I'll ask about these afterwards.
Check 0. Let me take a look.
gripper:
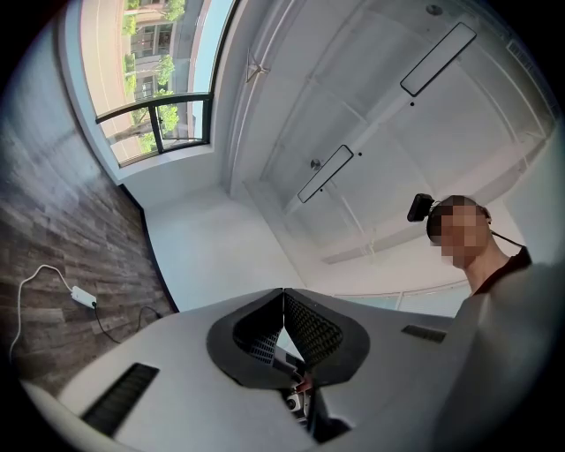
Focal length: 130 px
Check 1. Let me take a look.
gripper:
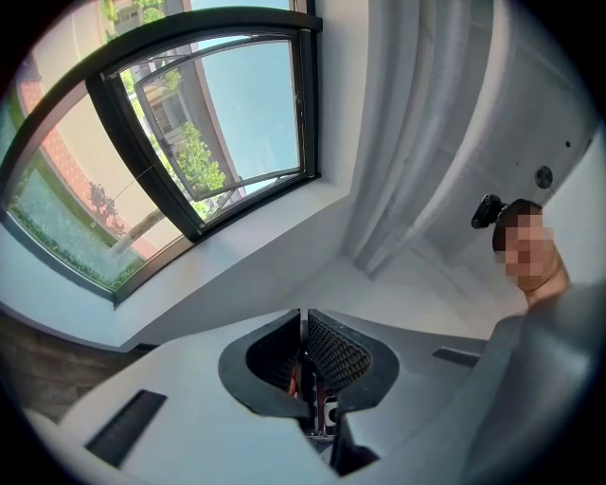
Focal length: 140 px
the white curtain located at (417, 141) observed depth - 0.48 metres
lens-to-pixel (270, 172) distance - 0.86 metres
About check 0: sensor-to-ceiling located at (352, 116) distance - 1.48 metres
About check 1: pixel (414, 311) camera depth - 1.22 metres
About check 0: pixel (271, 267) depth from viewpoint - 2.63 metres
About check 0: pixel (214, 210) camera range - 2.57 metres
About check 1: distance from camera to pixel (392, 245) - 1.04 metres
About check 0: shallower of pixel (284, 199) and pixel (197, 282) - Pixel (197, 282)
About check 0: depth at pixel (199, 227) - 2.32 metres
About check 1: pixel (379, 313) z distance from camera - 1.26 metres
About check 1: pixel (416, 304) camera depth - 1.26 metres
